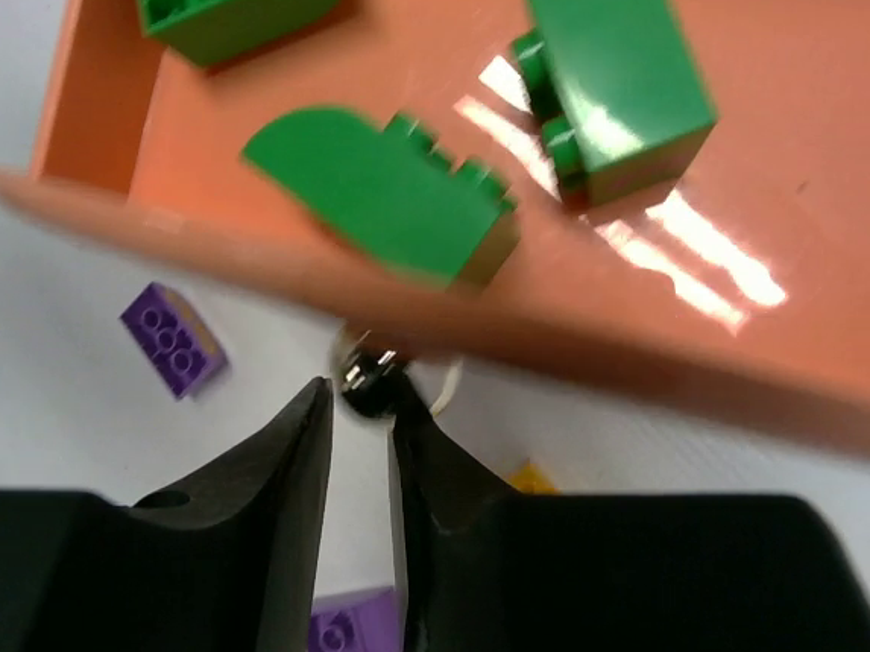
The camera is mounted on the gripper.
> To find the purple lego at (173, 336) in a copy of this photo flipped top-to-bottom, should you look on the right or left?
left
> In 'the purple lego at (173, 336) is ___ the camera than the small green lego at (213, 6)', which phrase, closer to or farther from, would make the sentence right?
farther from
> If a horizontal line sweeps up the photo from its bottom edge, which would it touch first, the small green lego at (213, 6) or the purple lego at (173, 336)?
the purple lego
